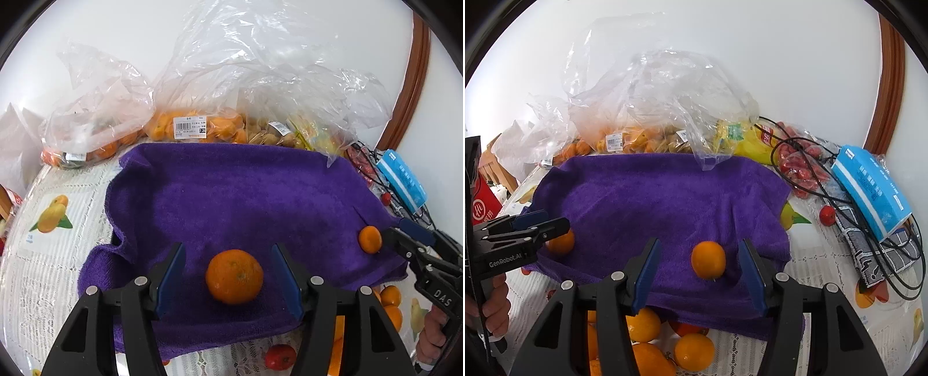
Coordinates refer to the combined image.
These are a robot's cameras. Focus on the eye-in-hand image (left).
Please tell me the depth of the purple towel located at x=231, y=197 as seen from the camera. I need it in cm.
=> 20.7cm
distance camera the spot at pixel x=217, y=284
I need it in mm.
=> 110mm
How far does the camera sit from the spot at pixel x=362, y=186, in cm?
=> 22.6cm
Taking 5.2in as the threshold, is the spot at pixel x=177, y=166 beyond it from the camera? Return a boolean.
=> true
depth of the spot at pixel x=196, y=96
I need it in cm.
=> 22.1cm
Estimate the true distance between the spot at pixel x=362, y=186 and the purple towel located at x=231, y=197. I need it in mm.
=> 213mm
